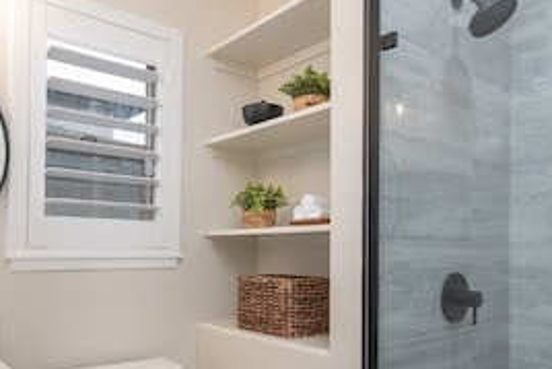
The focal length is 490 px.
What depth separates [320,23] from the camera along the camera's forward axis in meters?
1.93

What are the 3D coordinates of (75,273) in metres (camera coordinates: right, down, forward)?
(-0.73, 0.33, 1.69)

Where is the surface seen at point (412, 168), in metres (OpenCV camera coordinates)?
(0.41, -0.03, 1.57)

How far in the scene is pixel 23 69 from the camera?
1.67m

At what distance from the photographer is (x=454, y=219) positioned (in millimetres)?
1716

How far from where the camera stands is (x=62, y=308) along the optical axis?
5.38 feet

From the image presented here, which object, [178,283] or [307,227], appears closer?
[307,227]

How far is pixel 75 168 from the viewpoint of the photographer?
5.77ft

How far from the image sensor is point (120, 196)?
6.08 ft

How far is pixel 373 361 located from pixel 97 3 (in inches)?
62.4

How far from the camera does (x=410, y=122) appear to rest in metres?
1.58

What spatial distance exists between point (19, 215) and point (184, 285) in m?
0.68

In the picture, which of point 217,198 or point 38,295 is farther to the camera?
point 217,198

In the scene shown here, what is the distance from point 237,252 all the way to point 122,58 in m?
0.91

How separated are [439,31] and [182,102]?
98cm

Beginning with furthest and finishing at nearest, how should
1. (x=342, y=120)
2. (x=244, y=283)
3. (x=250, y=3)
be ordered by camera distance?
1. (x=250, y=3)
2. (x=244, y=283)
3. (x=342, y=120)

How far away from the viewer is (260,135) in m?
1.94

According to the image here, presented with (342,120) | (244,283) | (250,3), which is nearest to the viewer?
(342,120)

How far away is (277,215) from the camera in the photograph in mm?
1986

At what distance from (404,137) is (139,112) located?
101 cm

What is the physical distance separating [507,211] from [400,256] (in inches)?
28.8

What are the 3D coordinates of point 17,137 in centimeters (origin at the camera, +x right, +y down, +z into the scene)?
(-87, -15, 163)

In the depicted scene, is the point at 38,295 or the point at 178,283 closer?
the point at 38,295
